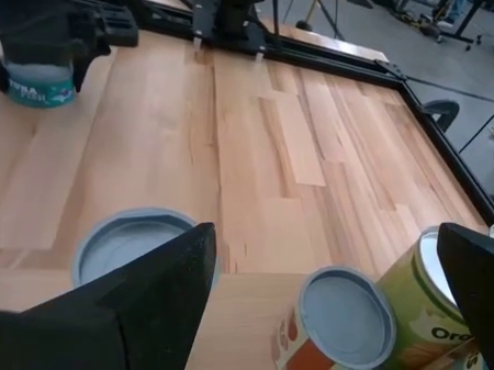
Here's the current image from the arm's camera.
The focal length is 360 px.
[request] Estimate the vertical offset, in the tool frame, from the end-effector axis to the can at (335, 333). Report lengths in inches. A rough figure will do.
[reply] down by 4 inches
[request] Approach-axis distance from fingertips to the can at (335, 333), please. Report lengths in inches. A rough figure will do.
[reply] 3 inches
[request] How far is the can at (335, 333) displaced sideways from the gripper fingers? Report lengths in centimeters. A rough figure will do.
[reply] 1 centimeter right
